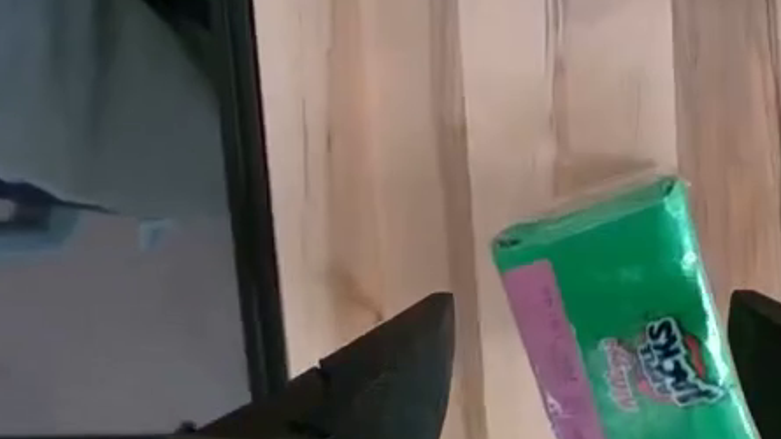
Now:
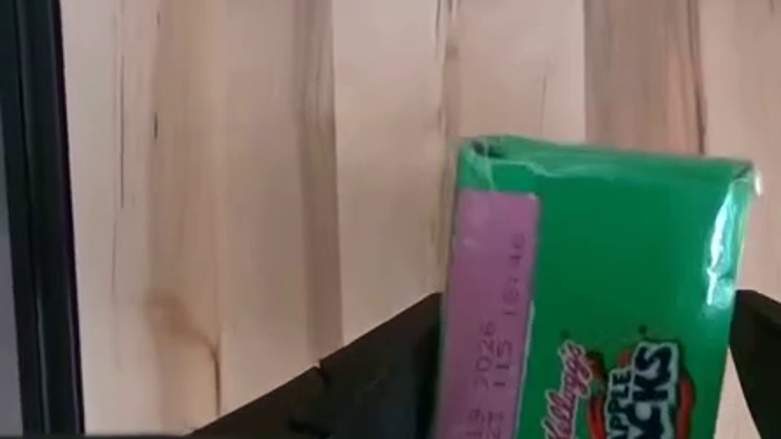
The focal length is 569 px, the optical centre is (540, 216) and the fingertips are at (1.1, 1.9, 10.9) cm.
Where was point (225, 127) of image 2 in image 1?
[380, 137]
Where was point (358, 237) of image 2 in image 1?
[488, 222]
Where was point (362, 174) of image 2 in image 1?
[489, 171]
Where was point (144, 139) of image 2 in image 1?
[321, 150]
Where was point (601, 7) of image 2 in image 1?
[687, 16]
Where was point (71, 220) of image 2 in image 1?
[270, 211]
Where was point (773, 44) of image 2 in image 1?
out of view
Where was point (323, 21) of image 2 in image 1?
[454, 48]
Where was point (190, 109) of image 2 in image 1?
[353, 125]
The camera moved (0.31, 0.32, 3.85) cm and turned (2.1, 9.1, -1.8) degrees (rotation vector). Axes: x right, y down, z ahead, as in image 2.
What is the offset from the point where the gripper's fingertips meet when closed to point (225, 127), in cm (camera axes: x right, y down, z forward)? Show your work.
Same point in image 1: (380, 137)
Lens distortion: small
With the camera's turn undone = (380, 137) rotated by (-2.1, -9.1, 1.8) degrees = (281, 147)
Shift in x = 281 − 225 = 56 px
Pixels from centre = 281 − 540 = -259 px
Depth = (focal length × move right − pixels from centre × move ahead) ÷ shift = (569 × 0.31 − (-259) × 3.85) ÷ 56 = (176.39 − (-997.15)) ÷ 56 = 1173.54 ÷ 56 = 21.0 cm
Right of the camera = (x − centre x) × depth ÷ focal length = (225 − 540) × 21.0 ÷ 569 = -11.6 cm
Down from the camera = (y − centre y) × depth ÷ focal length = (127 − 216) × 21.0 ÷ 569 = -3.3 cm
From the fingertips = (right, down, depth) − fingertips = (-11.6, -3.3, 21.0) − (1.1, 1.9, 10.9) = (-12.7, -5.2, 10.1) cm
Is that point where the fingertips would close? no
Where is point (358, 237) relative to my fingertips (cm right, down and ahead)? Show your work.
Same point in image 1: (488, 222)
Lens distortion: small
With the camera's turn undone = (488, 222) rotated by (-2.1, -9.1, 1.8) degrees = (394, 240)
Shift in x = 394 − 358 = 36 px
Pixels from centre = 394 − 540 = -146 px
Depth = (focal length × move right − pixels from centre × move ahead) ÷ shift = (569 × 0.31 − (-146) × 3.85) ÷ 36 = (176.39 − (-562.1)) ÷ 36 = 738.49 ÷ 36 = 20.5 cm
Right of the camera = (x − centre x) × depth ÷ focal length = (358 − 540) × 20.5 ÷ 569 = -6.6 cm
Down from the camera = (y − centre y) × depth ÷ focal length = (237 − 216) × 20.5 ÷ 569 = 0.8 cm
From the fingertips = (right, down, depth) − fingertips = (-6.6, 0.8, 20.5) − (1.1, 1.9, 10.9) = (-7.7, -1.1, 9.6) cm
Is that point where the fingertips would close? no
